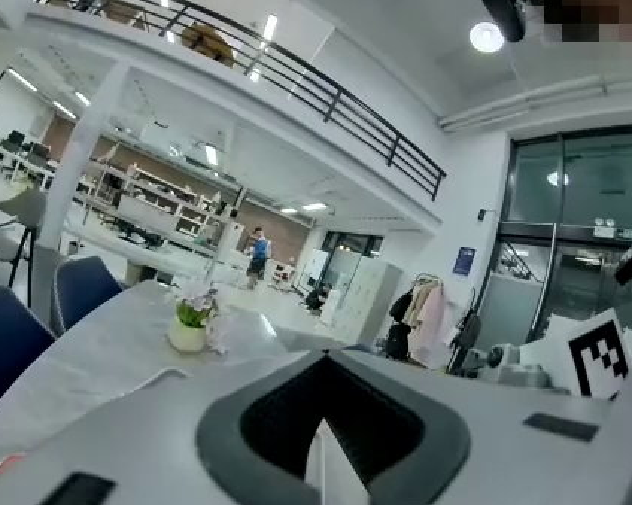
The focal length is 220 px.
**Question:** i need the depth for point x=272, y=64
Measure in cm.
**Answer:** about 265 cm

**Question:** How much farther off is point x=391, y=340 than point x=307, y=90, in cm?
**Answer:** about 54 cm

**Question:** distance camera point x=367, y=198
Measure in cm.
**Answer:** about 389 cm

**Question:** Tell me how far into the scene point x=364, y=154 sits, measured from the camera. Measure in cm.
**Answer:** about 304 cm

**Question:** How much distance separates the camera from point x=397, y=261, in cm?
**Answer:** about 457 cm

